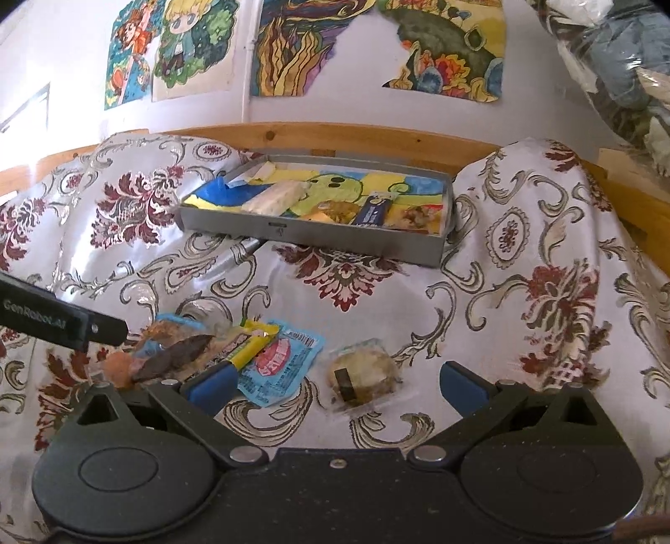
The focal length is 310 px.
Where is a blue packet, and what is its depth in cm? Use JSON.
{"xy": [275, 373], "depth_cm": 24.2}
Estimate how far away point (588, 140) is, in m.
0.44
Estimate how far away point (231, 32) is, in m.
0.50
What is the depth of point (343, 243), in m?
0.33
